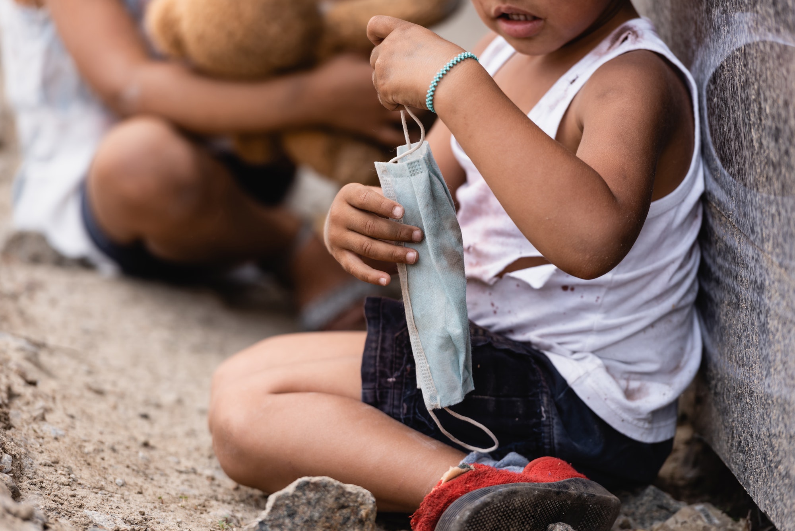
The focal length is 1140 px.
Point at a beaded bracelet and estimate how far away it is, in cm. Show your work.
Location: (442, 74)
Opposite edges: (425, 106), (465, 51)
Span in the image = √((465 - 425)² + (106 - 51)²) = 68 px
Real span ≈ 4.0 cm
Depth = focal length × real span / span in the image = 1140 × 4.0 / 68 = 67.1 cm
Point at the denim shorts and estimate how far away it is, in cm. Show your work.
Location: (502, 402)
Opposite edges: (364, 347), (660, 467)
Span in the image = √((660 - 364)² + (467 - 347)²) = 319 px
Real span ≈ 22.0 cm
Depth = focal length × real span / span in the image = 1140 × 22.0 / 319 = 78.6 cm
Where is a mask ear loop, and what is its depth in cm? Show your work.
Location: (471, 423)
Opposite edges: (427, 412), (497, 448)
Span in the image = √((497 - 427)² + (448 - 412)²) = 79 px
Real span ≈ 5.3 cm
Depth = focal length × real span / span in the image = 1140 × 5.3 / 79 = 76.5 cm
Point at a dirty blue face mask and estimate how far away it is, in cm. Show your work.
Location: (432, 281)
Opposite edges: (406, 109), (461, 445)
Span in the image = √((461 - 406)² + (445 - 109)²) = 340 px
Real span ≈ 21.5 cm
Depth = focal length × real span / span in the image = 1140 × 21.5 / 340 = 72.1 cm
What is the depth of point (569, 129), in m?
0.756
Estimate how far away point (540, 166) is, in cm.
66.1
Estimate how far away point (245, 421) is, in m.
0.797
